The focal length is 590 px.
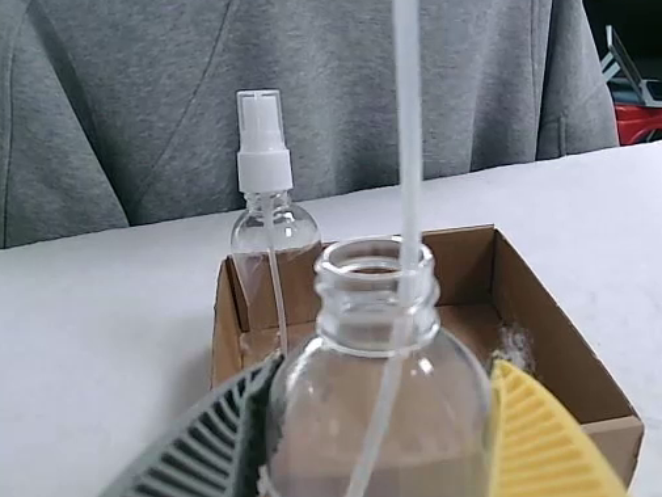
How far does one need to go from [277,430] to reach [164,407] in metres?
0.242

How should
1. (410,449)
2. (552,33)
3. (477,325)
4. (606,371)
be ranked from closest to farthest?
(410,449)
(606,371)
(477,325)
(552,33)

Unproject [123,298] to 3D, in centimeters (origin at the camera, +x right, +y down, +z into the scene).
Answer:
(-14.4, 3.5, 41.8)

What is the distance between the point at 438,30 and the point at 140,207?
295 millimetres

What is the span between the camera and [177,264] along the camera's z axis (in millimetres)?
449

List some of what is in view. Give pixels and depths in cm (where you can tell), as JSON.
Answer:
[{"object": "white tube", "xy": [405, 99]}, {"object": "white table", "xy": [49, 373], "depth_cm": 36.1}, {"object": "open bottle", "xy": [376, 426], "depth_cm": 9.6}]

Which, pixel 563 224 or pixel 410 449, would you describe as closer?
pixel 410 449

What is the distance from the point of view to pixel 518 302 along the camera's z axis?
343 millimetres

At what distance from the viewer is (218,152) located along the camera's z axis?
51.6cm

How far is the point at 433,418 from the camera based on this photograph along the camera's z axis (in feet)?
0.322

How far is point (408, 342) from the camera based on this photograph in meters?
0.098

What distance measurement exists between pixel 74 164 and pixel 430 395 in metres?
0.463

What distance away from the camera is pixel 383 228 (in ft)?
1.593

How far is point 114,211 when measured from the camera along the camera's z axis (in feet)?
1.708

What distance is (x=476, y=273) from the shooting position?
1.233 ft

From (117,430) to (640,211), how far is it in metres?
0.412

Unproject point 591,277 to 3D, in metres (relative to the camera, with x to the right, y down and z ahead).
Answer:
(0.181, 0.020, 0.404)

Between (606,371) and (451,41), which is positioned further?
(451,41)
